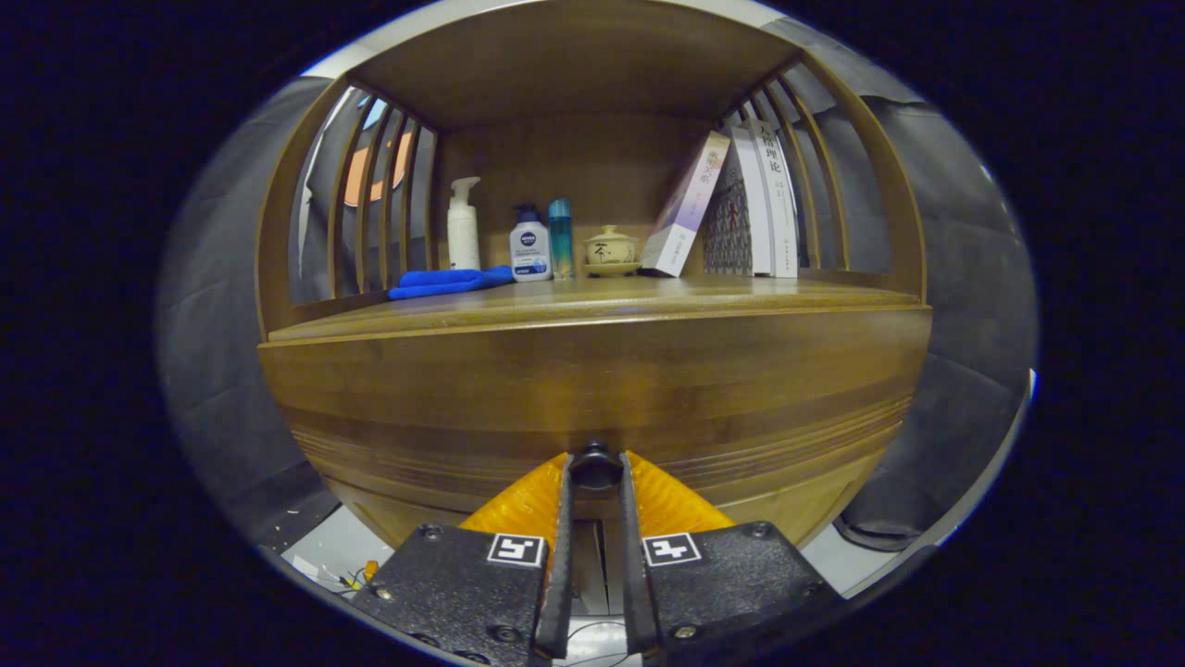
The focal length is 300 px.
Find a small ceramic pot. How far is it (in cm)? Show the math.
Location: (611, 248)
Edges: (585, 245), (636, 243)
Span in the image = √((636 − 585)² + (245 − 243)²) = 51 px
True span ≈ 7.8 cm
Depth = focal length × true span / span in the image = 300 × 7.8 / 51 = 45.9 cm
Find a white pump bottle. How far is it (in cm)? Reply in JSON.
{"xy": [463, 214], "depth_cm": 41.6}
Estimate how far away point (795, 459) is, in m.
0.155
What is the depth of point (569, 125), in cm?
42.7
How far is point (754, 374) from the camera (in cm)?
14.0
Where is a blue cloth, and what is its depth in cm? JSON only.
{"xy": [421, 283], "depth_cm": 33.7}
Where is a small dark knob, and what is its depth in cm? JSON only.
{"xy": [594, 469], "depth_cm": 12.9}
